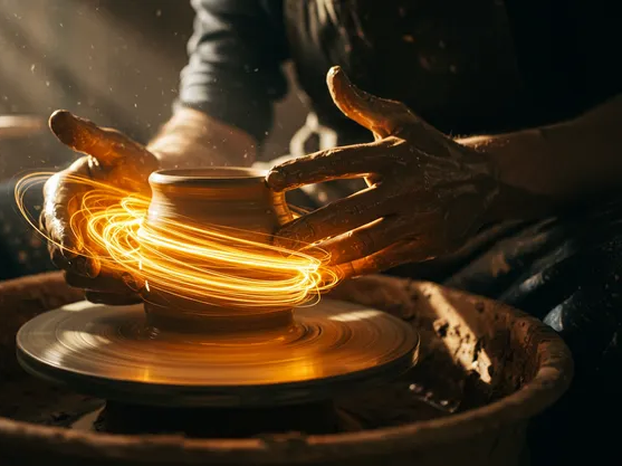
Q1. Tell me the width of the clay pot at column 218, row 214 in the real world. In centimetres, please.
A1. Maybe 12.6 centimetres.

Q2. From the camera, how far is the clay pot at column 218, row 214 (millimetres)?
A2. It's 942 millimetres away.

